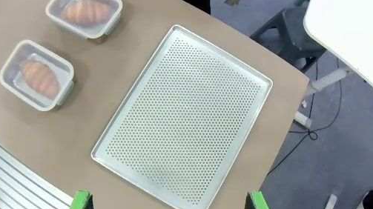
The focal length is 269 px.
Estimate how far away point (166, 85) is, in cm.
66.3
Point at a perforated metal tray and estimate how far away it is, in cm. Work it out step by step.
Pixel: (186, 121)
Opposite edges: (143, 190), (226, 52)
Size in the image = √((226 - 143)² + (190 - 52)²) = 161 px
Real size ≈ 40.8 cm
Distance = focal length · real size / size in the image = 269 · 40.8 / 161 = 68.2 cm
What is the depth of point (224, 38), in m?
0.694
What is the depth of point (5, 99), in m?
0.637
